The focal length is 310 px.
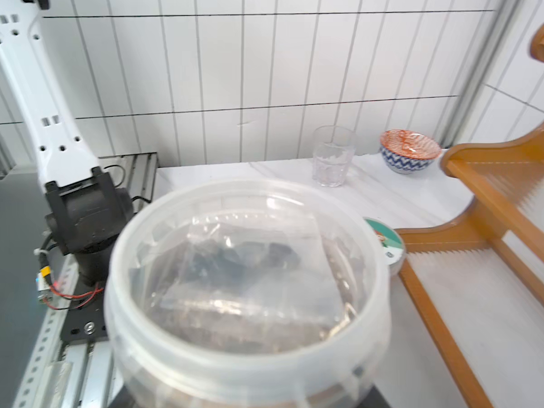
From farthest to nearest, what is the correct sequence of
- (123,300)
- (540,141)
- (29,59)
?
(540,141)
(29,59)
(123,300)

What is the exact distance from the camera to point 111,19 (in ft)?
1.62

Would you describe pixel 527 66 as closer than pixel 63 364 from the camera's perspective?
No

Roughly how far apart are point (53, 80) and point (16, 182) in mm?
376

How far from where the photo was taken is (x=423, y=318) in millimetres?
399

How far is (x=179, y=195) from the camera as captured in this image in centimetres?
8.9

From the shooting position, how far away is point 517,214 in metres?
0.33

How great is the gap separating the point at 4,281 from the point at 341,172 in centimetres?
57.2

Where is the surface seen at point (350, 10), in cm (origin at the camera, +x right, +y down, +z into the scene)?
(14.8, -34.8, 58.9)

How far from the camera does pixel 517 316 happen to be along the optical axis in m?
0.43

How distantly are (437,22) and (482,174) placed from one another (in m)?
0.41

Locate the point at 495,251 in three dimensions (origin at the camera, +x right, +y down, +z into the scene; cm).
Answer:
(34.9, 6.9, 51.4)

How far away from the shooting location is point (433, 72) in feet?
2.34

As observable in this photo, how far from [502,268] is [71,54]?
0.78m

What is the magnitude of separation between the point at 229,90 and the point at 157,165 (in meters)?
0.22

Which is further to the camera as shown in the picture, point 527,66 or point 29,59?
point 527,66

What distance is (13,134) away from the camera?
561 millimetres

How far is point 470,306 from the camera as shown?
0.44 metres

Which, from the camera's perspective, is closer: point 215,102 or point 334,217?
point 334,217

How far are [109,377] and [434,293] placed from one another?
424 millimetres

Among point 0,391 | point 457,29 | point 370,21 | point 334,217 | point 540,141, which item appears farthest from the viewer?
point 457,29

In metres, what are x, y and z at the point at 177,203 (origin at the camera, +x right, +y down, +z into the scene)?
(-0.029, 0.000, 0.089)

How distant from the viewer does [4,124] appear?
54.6 cm
